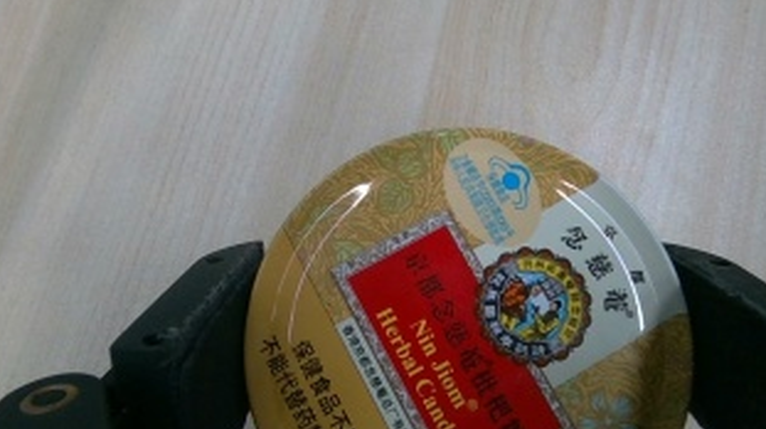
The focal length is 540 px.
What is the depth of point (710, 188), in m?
0.128
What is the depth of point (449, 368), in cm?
7.6
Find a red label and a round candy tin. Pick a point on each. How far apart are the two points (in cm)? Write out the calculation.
Red label: pixel (488, 417), depth ~ 7.5 cm
Round candy tin: pixel (466, 348), depth ~ 7.6 cm
Gap in the image plane ~ 1.0 cm
Depth gap = 7.6 - 7.5 = 0.1 cm
Straight-line distance = sqrt(gap in the image plane**2 + depth gap**2) = sqrt(1.0**2 + 0.1**2) = 1.0 cm
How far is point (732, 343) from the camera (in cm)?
7.7
